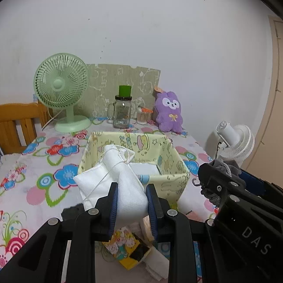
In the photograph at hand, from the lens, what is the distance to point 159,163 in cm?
35.4

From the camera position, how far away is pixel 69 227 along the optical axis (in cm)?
6.0

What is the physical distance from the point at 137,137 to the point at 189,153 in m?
0.248

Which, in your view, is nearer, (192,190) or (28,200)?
(28,200)

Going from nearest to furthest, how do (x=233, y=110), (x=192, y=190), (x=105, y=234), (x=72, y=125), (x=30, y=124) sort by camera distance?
(x=105, y=234) < (x=192, y=190) < (x=72, y=125) < (x=30, y=124) < (x=233, y=110)

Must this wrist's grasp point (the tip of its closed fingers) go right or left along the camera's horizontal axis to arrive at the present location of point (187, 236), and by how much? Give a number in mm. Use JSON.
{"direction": "right", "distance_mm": 35}

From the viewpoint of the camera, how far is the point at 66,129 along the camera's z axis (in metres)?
0.494

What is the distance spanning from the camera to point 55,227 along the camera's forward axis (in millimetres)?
53

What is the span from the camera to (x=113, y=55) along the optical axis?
1.766 feet

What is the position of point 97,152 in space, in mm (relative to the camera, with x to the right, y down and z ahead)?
(-112, 28, 331)

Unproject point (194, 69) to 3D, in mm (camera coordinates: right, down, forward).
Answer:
(304, -409, 635)

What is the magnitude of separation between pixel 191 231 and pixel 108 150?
0.106 metres

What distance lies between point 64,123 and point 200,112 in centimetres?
76.1

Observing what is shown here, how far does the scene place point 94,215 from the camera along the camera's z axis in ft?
0.225

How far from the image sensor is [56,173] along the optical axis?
29.5cm

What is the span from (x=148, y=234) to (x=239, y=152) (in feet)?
2.411

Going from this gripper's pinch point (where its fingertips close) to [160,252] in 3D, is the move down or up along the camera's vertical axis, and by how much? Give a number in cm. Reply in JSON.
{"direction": "down", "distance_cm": 14.7}

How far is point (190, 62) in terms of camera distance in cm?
61.2

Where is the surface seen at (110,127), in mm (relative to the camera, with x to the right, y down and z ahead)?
(-135, -62, 581)

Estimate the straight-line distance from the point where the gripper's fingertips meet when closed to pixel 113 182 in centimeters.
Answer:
2.3

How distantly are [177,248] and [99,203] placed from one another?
0.196 feet

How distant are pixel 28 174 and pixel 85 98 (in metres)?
0.470

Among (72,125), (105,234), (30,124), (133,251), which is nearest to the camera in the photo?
(105,234)

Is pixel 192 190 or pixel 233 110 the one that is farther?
pixel 233 110

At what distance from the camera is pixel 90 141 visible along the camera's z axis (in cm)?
27.5

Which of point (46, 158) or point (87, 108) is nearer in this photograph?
point (46, 158)

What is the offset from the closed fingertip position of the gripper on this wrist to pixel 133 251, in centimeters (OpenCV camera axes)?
(0.2, 11.5, 2.1)
